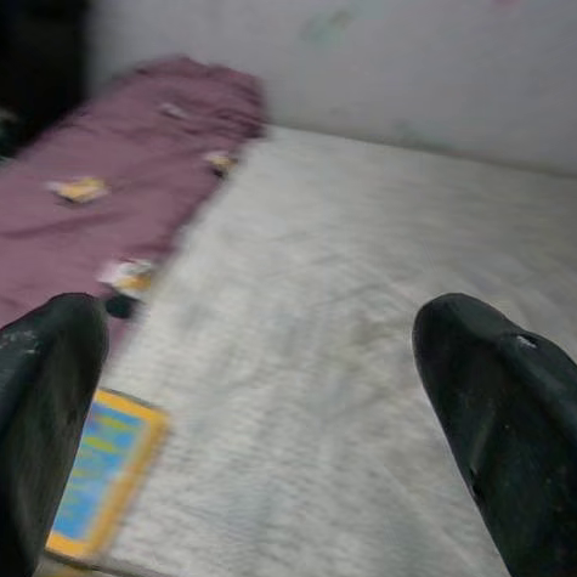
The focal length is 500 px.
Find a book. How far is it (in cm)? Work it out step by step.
Location: (101, 467)
Edges: (82, 557), (135, 398)
Size in pixels = sqrt((135 - 82)**2 + (557 - 398)**2) = 168 px
Real size ~ 16.3 cm
Depth = focal length * real size / size in pixels = 500 * 16.3 / 168 = 48.5 cm
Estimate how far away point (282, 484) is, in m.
0.498
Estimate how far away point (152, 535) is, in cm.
44.4
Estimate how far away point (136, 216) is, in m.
0.873
